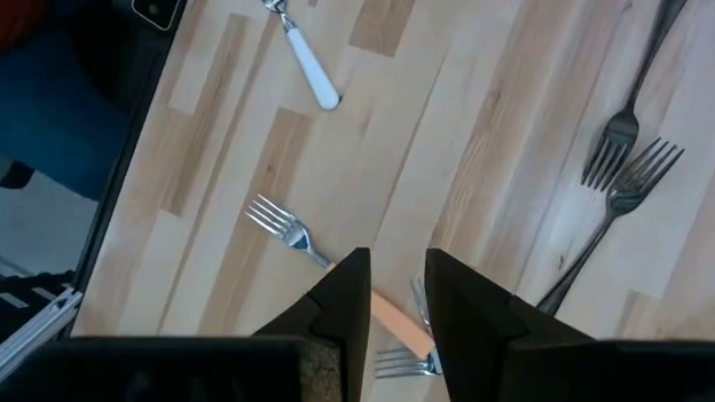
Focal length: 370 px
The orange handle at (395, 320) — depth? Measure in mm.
About 307 mm.

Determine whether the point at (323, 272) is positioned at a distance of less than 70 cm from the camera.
Yes

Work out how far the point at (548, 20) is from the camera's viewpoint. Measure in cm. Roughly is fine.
Looks like 30 cm.

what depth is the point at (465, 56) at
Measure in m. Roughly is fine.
It's about 0.31 m away.

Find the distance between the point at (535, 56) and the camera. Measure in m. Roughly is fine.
Around 0.30 m.

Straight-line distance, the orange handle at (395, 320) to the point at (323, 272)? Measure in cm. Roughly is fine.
Estimated: 8 cm.

